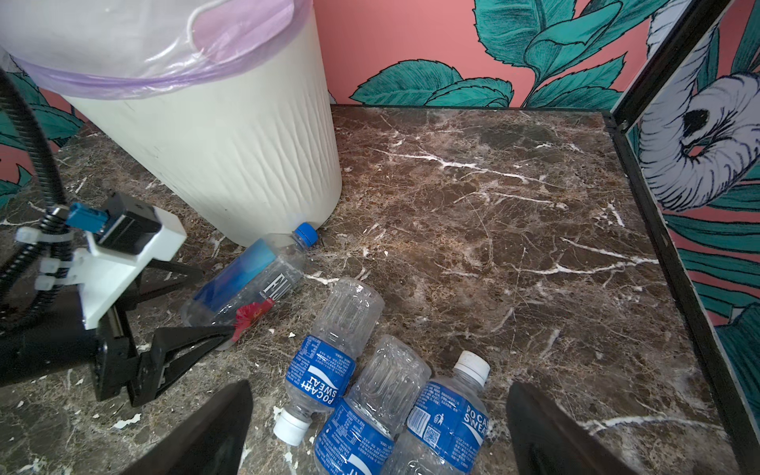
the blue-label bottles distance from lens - 0.231 m
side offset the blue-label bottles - left by 0.014 m
